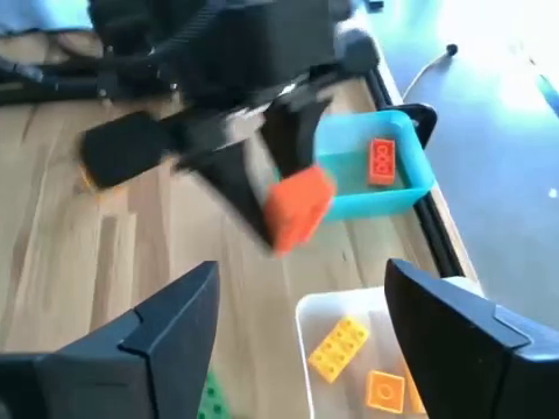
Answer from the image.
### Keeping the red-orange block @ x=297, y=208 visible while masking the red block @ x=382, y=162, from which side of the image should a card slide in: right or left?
right

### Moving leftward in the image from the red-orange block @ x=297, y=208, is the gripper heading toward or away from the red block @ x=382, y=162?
away from

